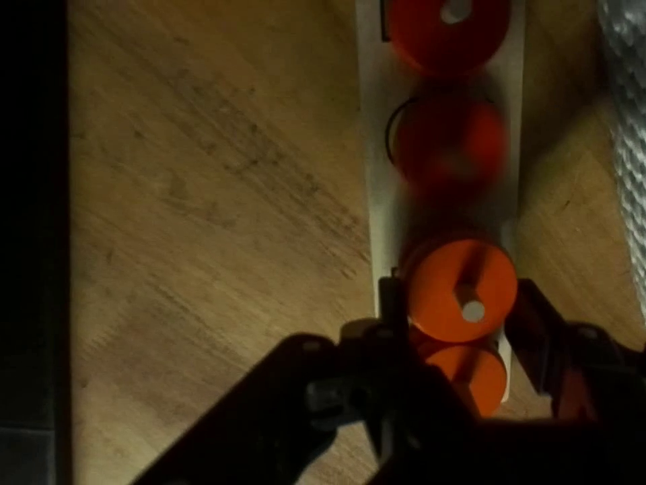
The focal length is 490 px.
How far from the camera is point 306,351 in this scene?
0.12 m

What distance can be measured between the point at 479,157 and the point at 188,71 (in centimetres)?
10.0

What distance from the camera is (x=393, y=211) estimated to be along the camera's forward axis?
0.568 ft

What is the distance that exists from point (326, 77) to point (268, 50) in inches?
0.81

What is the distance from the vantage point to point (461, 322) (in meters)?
0.16

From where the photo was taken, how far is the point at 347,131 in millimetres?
174

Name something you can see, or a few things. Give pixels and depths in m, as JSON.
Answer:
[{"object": "pale peg", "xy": [473, 312], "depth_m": 0.150}, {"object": "orange disc", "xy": [437, 293], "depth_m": 0.154}]

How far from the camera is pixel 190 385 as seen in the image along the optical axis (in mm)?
210

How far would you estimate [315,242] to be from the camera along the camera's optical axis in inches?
7.39

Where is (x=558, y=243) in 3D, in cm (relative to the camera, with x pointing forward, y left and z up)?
(18.6, -9.3, 0.0)

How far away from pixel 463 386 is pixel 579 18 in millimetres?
131

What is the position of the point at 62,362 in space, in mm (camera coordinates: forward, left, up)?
(201, 100, -47)

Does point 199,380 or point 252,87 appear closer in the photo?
point 252,87

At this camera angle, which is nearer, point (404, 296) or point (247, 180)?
point (404, 296)

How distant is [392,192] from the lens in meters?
0.17

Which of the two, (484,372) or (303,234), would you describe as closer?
(484,372)

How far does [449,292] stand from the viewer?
0.506 feet

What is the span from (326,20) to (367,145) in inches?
1.66
